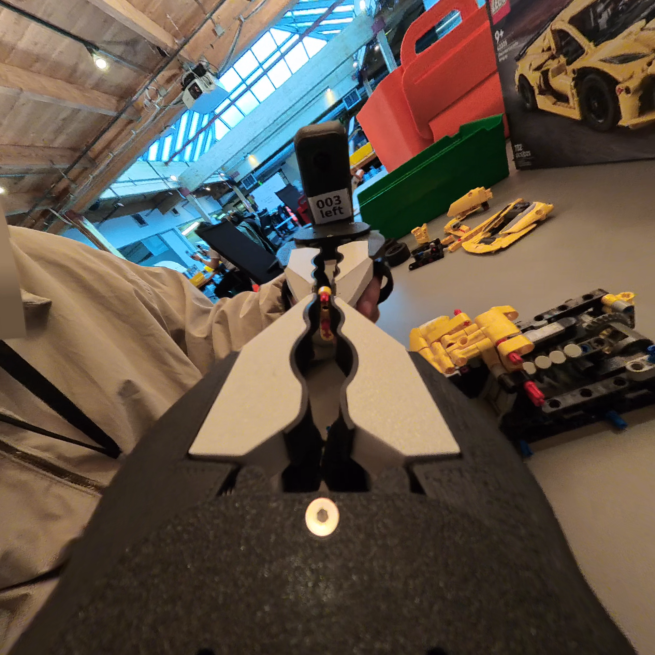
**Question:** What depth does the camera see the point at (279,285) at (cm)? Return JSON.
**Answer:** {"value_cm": 39.1}

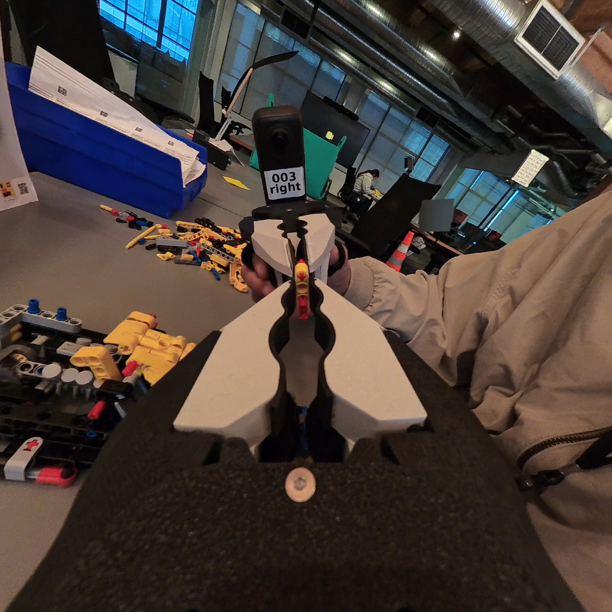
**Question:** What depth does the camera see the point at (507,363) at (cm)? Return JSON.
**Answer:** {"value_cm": 32.9}

